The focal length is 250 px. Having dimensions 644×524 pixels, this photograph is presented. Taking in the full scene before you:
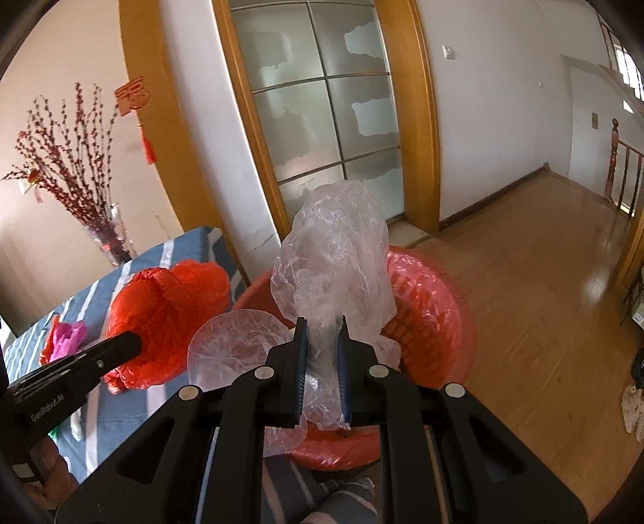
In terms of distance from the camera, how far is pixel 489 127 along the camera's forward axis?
4.439 ft

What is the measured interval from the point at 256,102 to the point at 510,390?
172.4 centimetres

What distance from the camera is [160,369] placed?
139mm

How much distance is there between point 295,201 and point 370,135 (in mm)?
615

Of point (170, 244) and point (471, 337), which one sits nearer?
point (471, 337)

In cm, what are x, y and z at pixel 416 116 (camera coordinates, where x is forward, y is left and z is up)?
(118.8, -55.4, 84.4)

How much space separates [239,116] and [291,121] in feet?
1.399

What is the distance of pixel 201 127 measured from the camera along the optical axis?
729 millimetres

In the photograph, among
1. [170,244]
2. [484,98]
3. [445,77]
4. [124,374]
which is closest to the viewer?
[124,374]

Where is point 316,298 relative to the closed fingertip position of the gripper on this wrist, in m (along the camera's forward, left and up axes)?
(-0.005, 0.004, 0.018)

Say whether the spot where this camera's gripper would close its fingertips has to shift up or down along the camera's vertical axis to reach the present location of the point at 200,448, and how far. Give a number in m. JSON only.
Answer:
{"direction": "down", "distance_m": 0.019}

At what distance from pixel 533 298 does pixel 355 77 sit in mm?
1586

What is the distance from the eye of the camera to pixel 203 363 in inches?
4.54

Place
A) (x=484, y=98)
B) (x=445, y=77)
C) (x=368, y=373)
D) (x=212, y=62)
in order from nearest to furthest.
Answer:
(x=368, y=373) → (x=212, y=62) → (x=445, y=77) → (x=484, y=98)

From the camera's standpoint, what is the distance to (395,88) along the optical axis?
1.199m

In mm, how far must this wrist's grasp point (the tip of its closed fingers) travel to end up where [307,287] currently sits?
25

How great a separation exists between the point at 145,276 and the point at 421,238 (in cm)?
165.4

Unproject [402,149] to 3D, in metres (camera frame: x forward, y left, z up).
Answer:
(1.442, -0.529, 0.732)

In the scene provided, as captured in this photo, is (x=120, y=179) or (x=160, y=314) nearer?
(x=160, y=314)

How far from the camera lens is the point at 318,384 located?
0.106m

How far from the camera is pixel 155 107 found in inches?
23.26

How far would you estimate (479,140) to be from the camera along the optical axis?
1.373 metres

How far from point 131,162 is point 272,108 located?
72.1 cm

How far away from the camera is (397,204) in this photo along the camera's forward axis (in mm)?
1706

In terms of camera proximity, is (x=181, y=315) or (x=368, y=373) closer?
(x=368, y=373)

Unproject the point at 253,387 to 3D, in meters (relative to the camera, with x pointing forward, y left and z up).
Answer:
(0.070, 0.021, -0.040)

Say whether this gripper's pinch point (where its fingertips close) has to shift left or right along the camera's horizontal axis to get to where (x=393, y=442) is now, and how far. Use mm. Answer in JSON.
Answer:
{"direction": "right", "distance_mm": 17}
